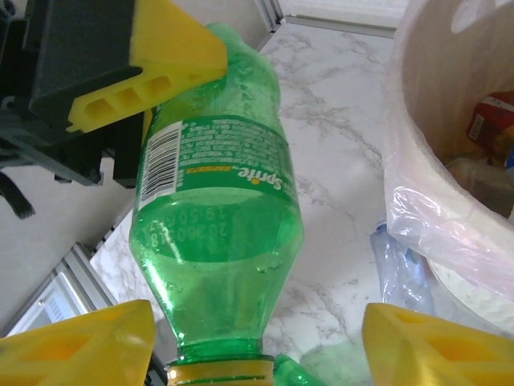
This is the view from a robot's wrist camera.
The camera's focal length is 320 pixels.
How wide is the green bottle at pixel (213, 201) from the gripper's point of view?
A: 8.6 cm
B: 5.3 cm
B
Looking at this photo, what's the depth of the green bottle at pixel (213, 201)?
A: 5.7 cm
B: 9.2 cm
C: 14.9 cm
B
